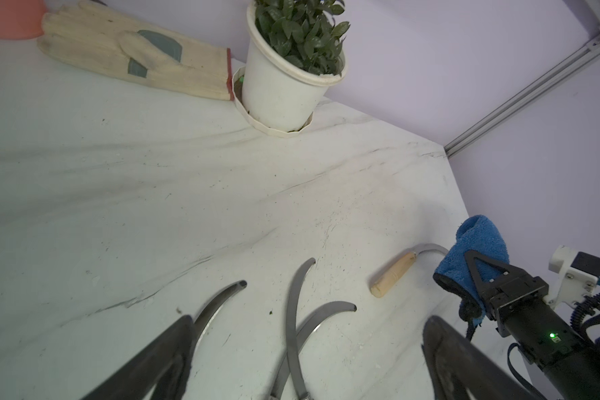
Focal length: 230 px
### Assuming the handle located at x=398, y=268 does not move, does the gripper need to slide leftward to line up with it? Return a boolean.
false

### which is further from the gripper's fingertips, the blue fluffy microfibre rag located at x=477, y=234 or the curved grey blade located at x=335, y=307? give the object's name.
blue fluffy microfibre rag

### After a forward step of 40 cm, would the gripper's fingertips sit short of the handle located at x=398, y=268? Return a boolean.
false

